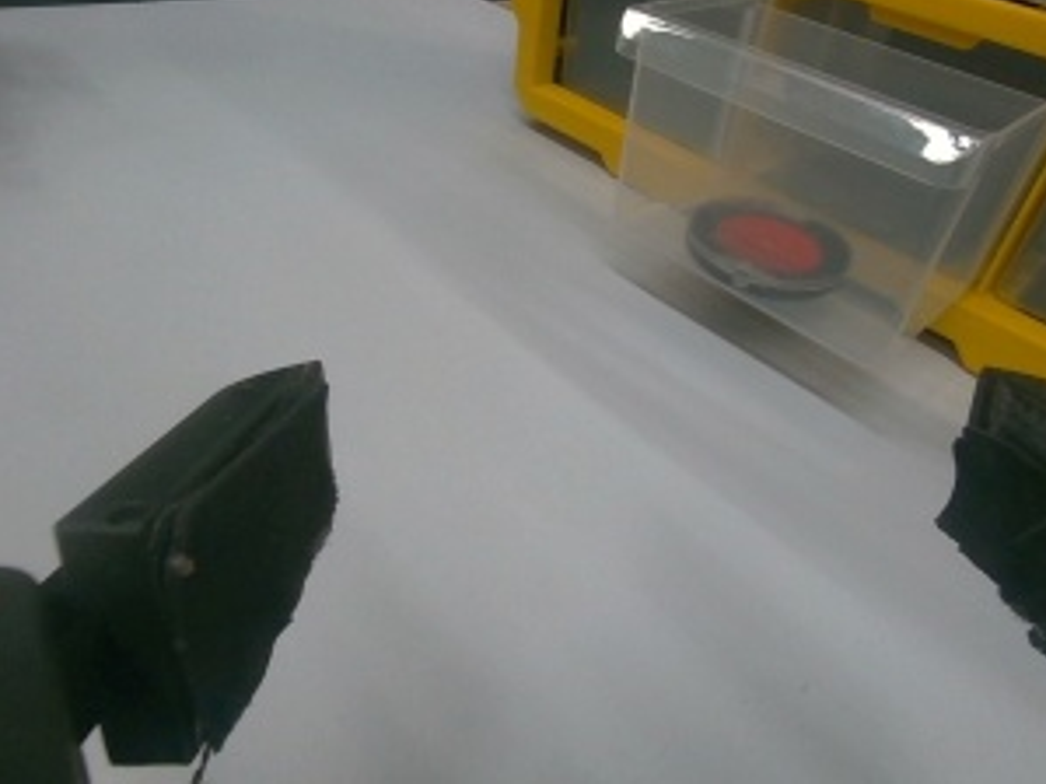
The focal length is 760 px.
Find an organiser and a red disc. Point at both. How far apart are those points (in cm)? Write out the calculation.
Organiser: pixel (830, 152), depth ≈ 21.7 cm
Red disc: pixel (760, 236), depth ≈ 24.5 cm
Difference in the image plane ≈ 2.3 cm
Depth difference = 24.5 - 21.7 = 2.8 cm
Distance = √(difference in the image plane² + depth difference²) = √(2.3² + 2.8²) = 3.6 cm
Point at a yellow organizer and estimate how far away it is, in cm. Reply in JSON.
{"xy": [1002, 337], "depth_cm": 27.4}
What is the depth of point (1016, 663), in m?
0.190
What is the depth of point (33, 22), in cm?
45.2
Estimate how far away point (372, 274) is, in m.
0.288
